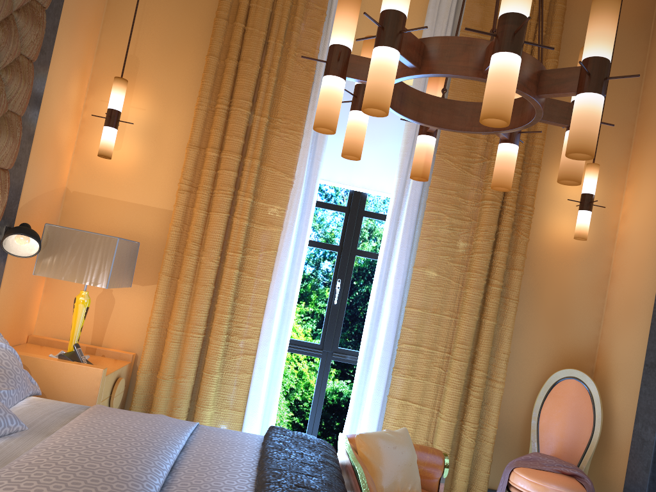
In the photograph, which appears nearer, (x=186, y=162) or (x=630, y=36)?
(x=186, y=162)

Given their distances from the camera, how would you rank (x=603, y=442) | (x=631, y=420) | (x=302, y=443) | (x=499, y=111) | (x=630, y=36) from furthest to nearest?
(x=630, y=36)
(x=603, y=442)
(x=631, y=420)
(x=302, y=443)
(x=499, y=111)

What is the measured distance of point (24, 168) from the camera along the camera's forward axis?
3155mm

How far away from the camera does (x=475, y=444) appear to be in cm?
383

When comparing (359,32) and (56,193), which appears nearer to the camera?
(56,193)

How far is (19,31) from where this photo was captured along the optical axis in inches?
111

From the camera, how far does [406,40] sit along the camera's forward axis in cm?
184

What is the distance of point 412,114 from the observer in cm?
240

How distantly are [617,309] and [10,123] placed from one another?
12.9 ft

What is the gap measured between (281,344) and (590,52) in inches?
105

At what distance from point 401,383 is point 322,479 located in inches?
64.2

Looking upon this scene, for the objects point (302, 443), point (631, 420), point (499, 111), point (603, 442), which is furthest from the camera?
point (603, 442)

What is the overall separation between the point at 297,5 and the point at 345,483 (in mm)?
3039

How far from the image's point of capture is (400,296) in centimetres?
386

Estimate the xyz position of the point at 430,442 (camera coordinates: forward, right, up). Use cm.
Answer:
(386, 70, -125)

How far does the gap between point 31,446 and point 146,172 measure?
2143 millimetres

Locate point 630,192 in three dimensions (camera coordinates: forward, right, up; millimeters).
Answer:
(4095, 2182, 472)

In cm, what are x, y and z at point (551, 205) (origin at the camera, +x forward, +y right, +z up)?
(413, 162, 38)

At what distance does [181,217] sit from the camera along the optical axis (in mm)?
3755

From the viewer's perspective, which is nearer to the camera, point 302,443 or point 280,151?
point 302,443

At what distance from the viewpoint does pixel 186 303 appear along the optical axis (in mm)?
3712

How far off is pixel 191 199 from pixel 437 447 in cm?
233

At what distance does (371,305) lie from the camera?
3925mm
